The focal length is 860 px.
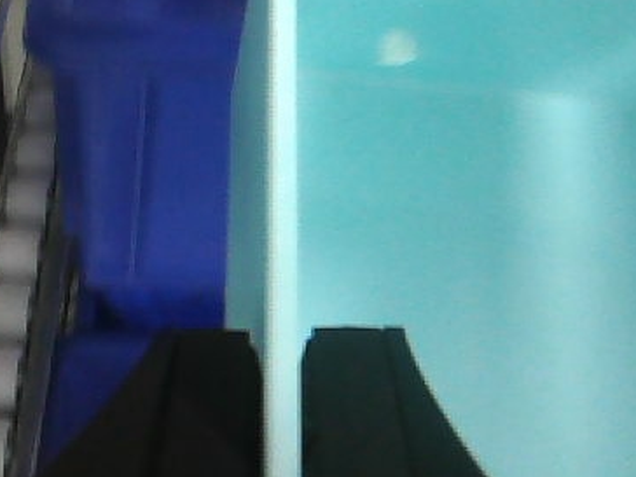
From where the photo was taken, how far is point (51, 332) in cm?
46.7

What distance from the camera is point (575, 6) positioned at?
0.808ft

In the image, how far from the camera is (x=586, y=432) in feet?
0.786

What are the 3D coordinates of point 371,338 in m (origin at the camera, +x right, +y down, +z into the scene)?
(0.006, 0.012, 0.109)

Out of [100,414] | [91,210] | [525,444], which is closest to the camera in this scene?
[100,414]

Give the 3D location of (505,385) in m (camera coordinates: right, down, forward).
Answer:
(0.049, 0.038, 0.239)

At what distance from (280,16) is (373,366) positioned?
6.1cm

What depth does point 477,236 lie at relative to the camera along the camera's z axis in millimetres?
245

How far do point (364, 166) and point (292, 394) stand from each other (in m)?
0.157

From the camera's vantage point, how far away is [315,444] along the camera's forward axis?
0.302ft

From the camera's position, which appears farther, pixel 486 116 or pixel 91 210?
pixel 91 210

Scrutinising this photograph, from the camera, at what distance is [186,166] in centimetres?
37.4

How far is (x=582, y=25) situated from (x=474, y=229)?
67 millimetres

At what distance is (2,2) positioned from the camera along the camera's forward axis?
615 mm

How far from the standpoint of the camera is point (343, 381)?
0.332 feet

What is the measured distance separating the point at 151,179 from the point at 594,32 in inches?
8.05

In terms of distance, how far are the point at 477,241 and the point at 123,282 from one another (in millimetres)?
244

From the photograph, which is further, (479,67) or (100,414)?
(479,67)

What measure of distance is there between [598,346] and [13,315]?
333 mm

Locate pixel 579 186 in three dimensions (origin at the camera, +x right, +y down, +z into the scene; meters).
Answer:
(0.075, -0.016, 0.256)

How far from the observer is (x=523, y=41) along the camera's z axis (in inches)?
9.86

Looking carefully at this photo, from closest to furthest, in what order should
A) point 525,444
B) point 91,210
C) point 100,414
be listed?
point 100,414 < point 525,444 < point 91,210

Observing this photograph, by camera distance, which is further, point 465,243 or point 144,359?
point 465,243
